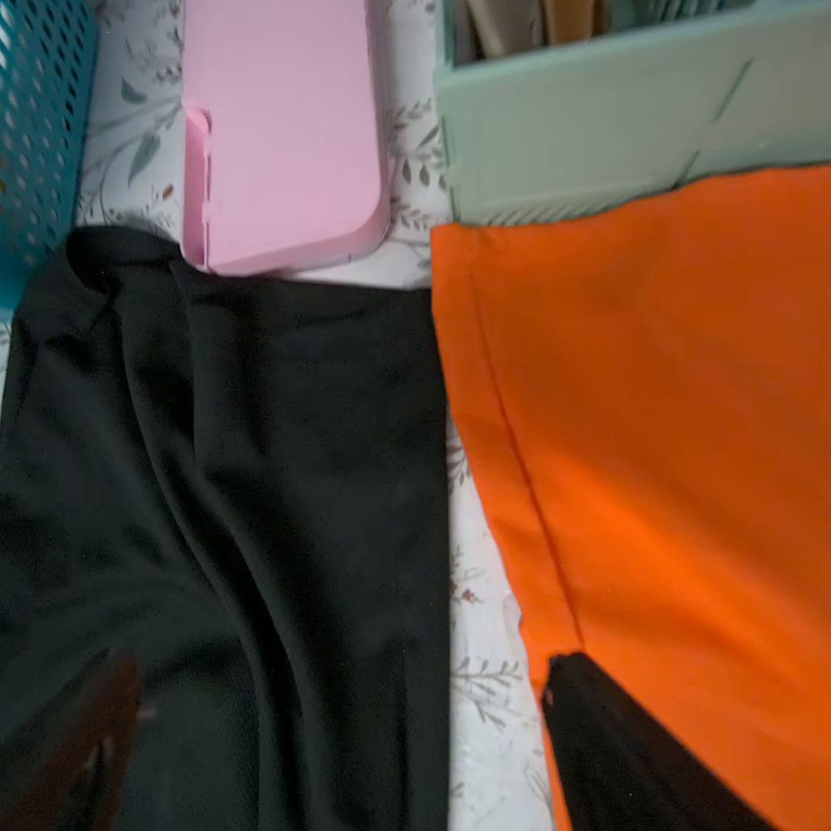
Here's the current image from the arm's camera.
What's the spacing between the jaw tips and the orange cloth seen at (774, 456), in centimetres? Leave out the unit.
16.8
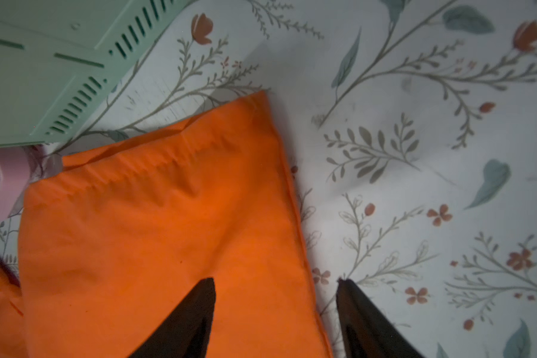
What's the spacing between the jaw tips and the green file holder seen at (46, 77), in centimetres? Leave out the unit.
15.5
